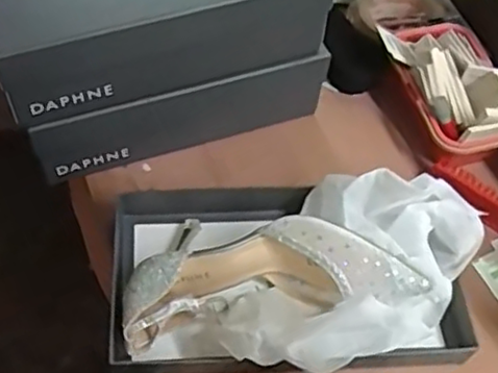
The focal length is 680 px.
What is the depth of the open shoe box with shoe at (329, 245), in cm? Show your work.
Edges: (115, 242), (480, 242)
Actual span parallel to the image plane ≈ 30.9 cm
Span in pixels = 480 - 115 = 365 px
Distance = focal length · actual span / span in pixels = 680 · 30.9 / 365 = 57.6 cm
